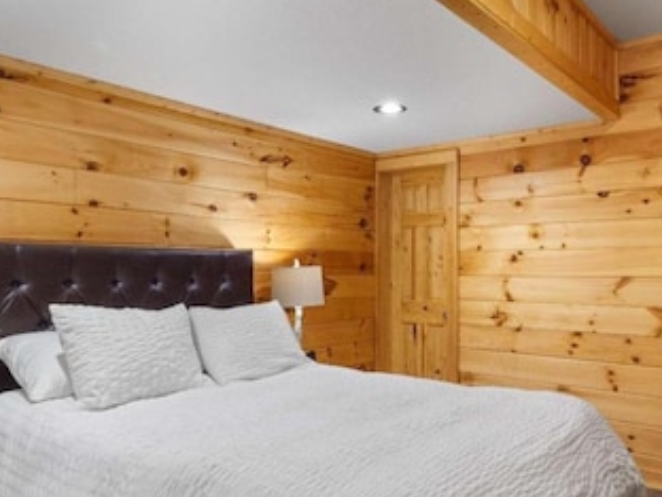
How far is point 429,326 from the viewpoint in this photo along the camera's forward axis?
4.27m

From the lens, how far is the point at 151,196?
10.3 ft

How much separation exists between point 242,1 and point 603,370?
9.09 ft

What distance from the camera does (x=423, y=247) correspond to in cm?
439

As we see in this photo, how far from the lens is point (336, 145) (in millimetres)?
4218

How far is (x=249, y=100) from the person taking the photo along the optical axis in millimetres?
3166

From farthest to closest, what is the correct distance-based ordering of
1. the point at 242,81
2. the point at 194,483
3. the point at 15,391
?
1. the point at 242,81
2. the point at 15,391
3. the point at 194,483

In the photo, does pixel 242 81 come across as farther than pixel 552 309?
No

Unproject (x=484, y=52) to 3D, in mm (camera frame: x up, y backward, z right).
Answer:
(798, -2377, 636)

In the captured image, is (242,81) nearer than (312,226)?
Yes

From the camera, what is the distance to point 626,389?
3206 mm

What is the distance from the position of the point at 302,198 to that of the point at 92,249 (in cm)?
158

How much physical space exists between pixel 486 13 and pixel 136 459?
68.1 inches

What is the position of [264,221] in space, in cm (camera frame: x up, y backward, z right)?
(16, -370, -41)

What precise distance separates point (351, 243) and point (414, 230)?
52 cm

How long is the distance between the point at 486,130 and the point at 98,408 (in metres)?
2.81

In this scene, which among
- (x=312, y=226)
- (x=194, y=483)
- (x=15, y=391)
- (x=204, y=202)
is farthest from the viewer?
(x=312, y=226)

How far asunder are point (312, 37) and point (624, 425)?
270 cm

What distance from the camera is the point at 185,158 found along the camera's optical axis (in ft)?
10.8

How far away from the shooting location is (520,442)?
1664 millimetres

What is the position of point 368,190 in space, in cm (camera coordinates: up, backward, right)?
(44, -452, 30)

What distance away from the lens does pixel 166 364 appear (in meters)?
2.35

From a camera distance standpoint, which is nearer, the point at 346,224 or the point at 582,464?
the point at 582,464
